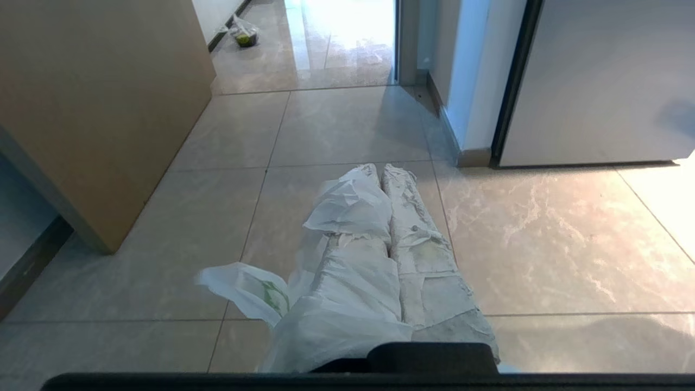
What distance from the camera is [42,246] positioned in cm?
104.0

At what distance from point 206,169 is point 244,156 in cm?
14.8

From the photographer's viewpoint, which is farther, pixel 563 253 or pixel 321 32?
pixel 321 32

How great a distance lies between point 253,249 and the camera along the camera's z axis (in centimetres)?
103.4

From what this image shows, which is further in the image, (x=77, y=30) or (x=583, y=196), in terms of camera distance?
(x=583, y=196)

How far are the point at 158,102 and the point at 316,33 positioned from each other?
4.610 ft

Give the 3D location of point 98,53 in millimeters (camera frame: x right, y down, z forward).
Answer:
(-726, -420, 1011)

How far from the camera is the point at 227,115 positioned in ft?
5.310

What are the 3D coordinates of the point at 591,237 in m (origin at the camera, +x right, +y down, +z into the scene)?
(0.684, 0.109, 0.982)

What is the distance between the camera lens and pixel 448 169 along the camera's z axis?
1.235 meters

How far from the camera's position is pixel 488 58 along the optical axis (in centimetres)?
98.4

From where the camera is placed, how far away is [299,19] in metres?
2.621

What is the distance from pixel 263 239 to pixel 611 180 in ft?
3.731

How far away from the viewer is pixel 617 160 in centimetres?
116.3

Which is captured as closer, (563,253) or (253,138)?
(563,253)

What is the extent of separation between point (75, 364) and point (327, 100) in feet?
4.326

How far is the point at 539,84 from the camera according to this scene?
989 millimetres

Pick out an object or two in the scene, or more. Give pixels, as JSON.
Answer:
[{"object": "trash bag", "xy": [348, 260]}]
